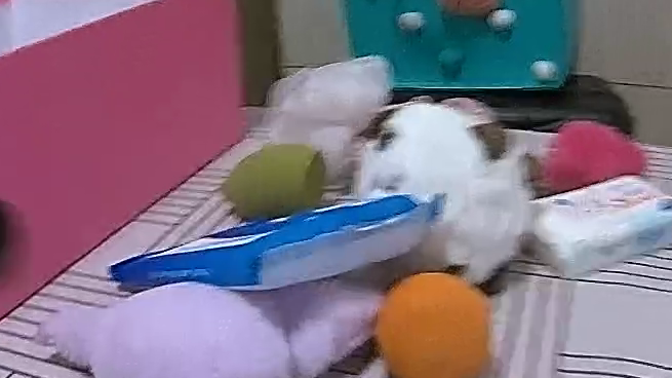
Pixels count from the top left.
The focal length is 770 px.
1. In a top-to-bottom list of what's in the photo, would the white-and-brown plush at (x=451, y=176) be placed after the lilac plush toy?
no
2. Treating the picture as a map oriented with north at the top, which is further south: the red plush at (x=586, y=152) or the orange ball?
the orange ball
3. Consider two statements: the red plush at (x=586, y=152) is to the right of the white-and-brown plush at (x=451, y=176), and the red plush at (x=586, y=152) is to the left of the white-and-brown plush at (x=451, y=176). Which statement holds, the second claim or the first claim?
the first claim
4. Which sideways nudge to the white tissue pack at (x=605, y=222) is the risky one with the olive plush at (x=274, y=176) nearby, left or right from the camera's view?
left
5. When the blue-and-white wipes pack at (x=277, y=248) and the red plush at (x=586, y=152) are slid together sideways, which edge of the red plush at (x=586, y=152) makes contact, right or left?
left
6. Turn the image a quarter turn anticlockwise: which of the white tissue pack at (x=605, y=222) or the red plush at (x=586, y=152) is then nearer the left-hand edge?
the red plush
